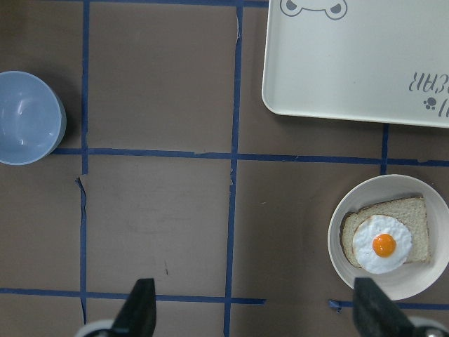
[INFO] the bread left-right relation to gripper: right
[INFO] the fried egg lateral side: right
[INFO] fingertips to the fried egg along approach axis: 332 millimeters
